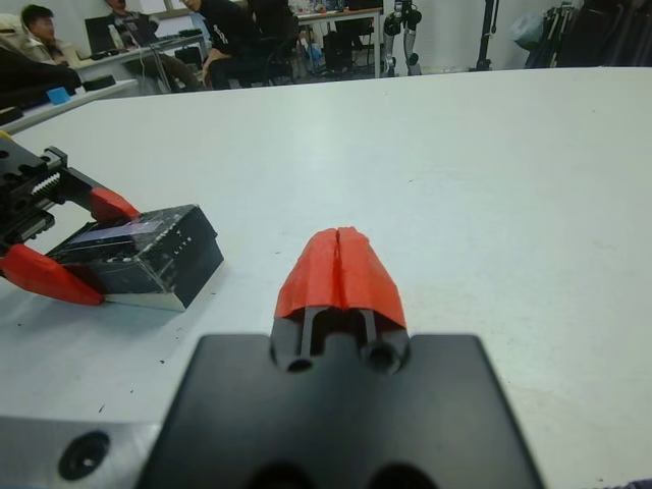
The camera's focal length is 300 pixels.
Q: How far is the closed box from where the picture was taken? Answer in inches.
A: 6.2 inches
